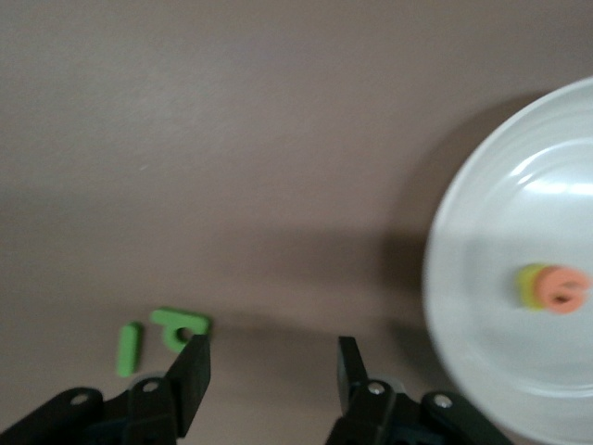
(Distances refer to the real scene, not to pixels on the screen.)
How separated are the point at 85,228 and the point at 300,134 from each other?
135 mm

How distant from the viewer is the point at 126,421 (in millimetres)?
100

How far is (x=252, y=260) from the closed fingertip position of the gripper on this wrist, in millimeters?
61

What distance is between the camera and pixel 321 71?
0.20m

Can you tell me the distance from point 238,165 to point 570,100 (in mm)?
176

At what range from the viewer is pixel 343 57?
0.642 ft

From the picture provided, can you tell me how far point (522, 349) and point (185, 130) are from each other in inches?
9.14

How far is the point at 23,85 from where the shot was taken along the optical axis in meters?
0.20

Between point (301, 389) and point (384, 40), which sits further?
point (301, 389)

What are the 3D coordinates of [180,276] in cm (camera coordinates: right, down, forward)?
(-7.0, 3.1, 21.0)

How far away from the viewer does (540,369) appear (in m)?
0.21

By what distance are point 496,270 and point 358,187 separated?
0.302 ft

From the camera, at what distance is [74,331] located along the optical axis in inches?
8.41

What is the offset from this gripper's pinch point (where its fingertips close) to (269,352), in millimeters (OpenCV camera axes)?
(-7, 18, 52)

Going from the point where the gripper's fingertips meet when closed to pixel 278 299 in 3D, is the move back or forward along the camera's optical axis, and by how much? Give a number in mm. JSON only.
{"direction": "forward", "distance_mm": 48}

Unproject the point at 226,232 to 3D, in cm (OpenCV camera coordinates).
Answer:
(-4.2, 0.5, 20.7)

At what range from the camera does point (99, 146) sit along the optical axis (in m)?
0.20

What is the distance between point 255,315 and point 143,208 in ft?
0.30

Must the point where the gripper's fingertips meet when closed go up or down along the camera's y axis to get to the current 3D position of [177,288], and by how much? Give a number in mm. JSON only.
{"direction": "up", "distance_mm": 22}

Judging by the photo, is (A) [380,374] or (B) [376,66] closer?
(B) [376,66]

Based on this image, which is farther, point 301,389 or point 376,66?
point 301,389

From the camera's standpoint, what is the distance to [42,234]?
207 mm

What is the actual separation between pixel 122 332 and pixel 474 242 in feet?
0.69

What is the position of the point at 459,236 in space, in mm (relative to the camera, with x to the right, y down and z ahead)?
(89, 7, 198)

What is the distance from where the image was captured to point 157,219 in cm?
20.6
